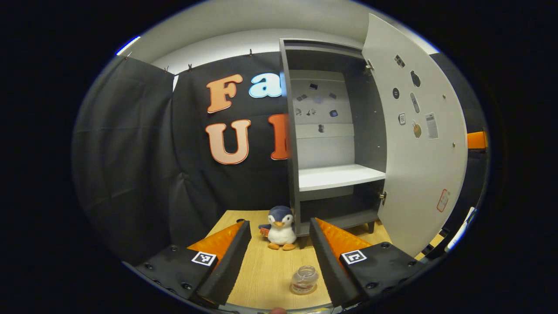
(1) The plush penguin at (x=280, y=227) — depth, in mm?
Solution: 528
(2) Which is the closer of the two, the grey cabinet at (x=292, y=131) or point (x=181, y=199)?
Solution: grey cabinet at (x=292, y=131)
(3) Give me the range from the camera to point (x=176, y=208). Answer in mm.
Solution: 785
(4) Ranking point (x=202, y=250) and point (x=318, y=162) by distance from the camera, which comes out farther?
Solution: point (x=318, y=162)
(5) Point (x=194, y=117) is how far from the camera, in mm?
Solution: 935
